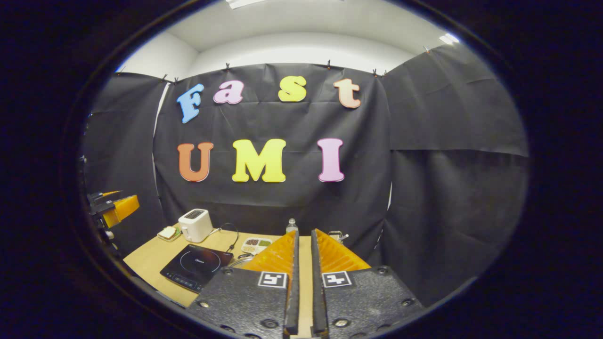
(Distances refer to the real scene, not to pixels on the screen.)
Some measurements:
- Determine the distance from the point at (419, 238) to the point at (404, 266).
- The point at (419, 238) and the point at (404, 266) are 272 mm apart.
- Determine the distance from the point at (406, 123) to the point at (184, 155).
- The point at (406, 123) and the point at (184, 155) are 1517 mm apart.
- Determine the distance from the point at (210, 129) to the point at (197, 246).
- The point at (210, 129) and the point at (197, 246) are 820 mm apart.
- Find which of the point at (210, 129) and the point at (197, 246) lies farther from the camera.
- Depth comparison of the point at (210, 129) and the point at (197, 246): the farther is the point at (210, 129).
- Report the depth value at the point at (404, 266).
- Relative to the camera, the point at (404, 266) sits at a depth of 655 mm.
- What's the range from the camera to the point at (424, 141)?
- From where the picture was taken, the point at (424, 141) is about 634 mm away.
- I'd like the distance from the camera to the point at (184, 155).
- The point at (184, 155) sits 830 mm from the camera.
